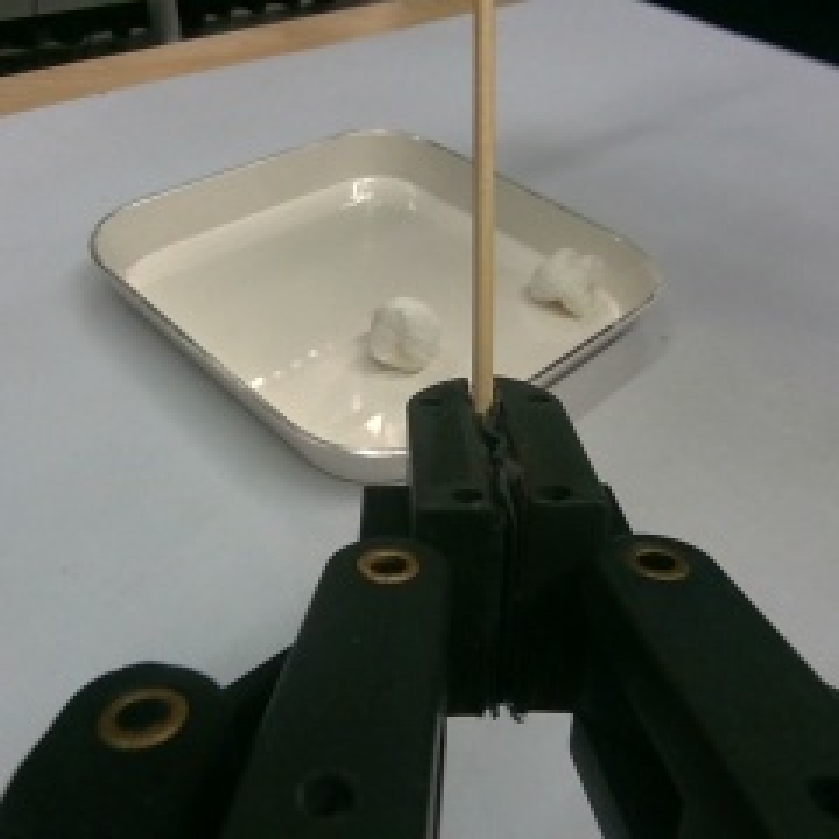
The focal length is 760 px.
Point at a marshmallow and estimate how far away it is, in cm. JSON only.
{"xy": [403, 326], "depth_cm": 22.9}
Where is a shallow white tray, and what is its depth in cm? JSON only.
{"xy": [260, 256], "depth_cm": 27.8}
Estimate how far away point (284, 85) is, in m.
0.398
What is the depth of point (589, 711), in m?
0.076
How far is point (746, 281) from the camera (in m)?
0.295
